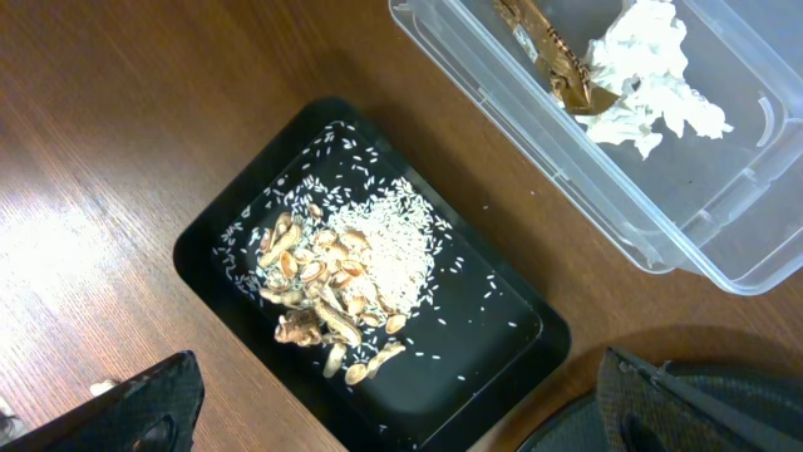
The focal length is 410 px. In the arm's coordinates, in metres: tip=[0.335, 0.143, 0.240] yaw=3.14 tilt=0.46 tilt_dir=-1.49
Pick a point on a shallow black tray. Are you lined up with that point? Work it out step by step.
Shallow black tray: pixel (417, 408)
Spot straight below the gripper: (415, 270)
Offset right in the image ≈ 0.002 m
Offset up in the image ≈ -0.118 m
Image right, in the arm's axes = (cos(yaw), sin(yaw)) = (cos(3.14), sin(3.14)) = (-1.000, 0.002)
Image up, in the arm's axes = (-sin(yaw), cos(yaw)) = (-0.002, -1.000)
Move = offset right * image right + offset up * image up = 0.002 * (-1.000, 0.002) + (-0.118) * (-0.002, -1.000) = (-0.002, 0.118) m
Goal = tip + move = (0.335, 0.143) + (-0.002, 0.118) = (0.333, 0.261) m
Length of the move = sqrt((-0.002)^2 + 0.118^2) = 0.118 m
Lined up (within 0.02 m)? 0.118 >= 0.02, so no
